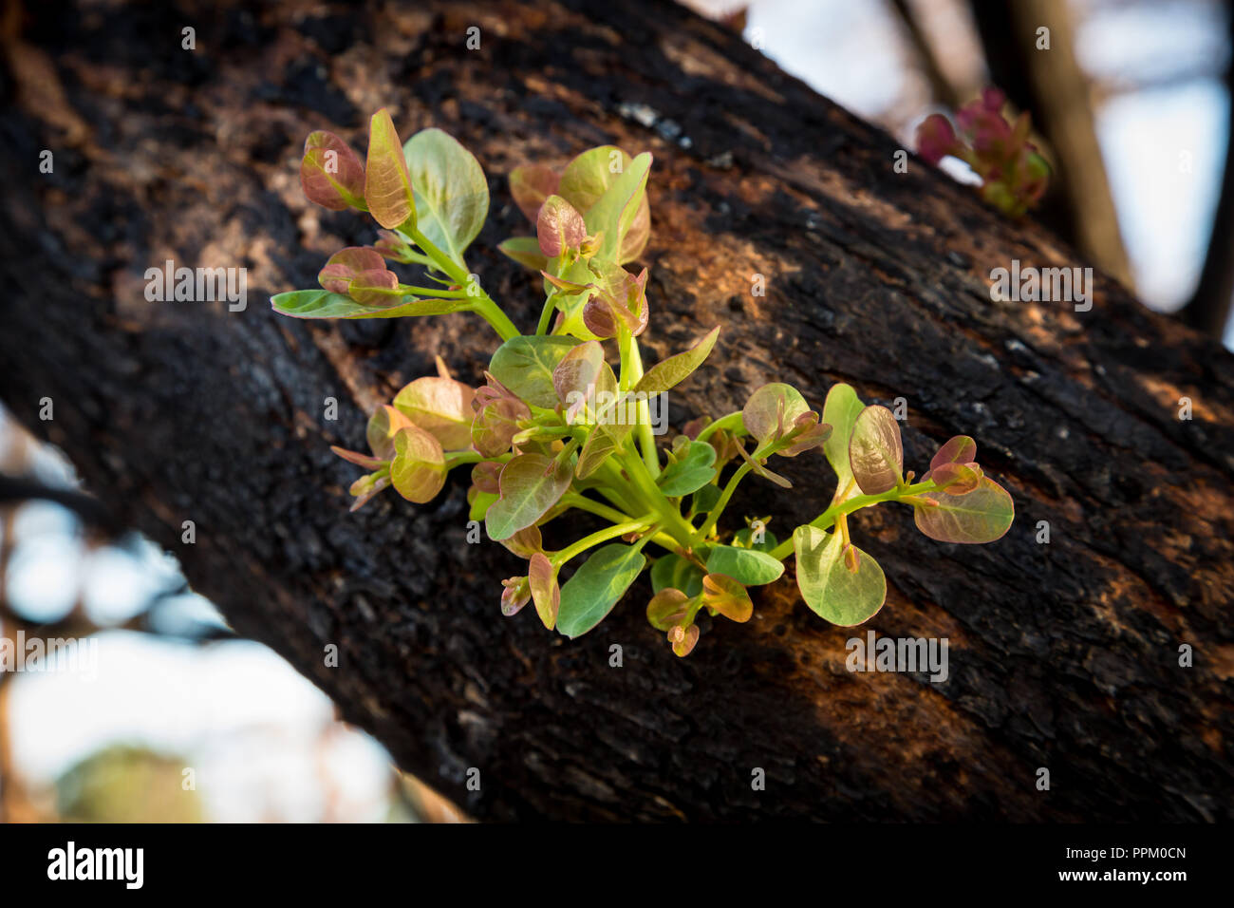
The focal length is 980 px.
Can u tell how long the green leaf @ (354, 308) is
Measure in cm. Roughly is fine. Reply in plain English.
=> I'd put the green leaf @ (354, 308) at 4 cm.
I want to know how far the green stem @ (851, 508) is from the camera. Measure in cm. Roughly is fine. Reply in plain English.
=> Estimated at 22 cm.
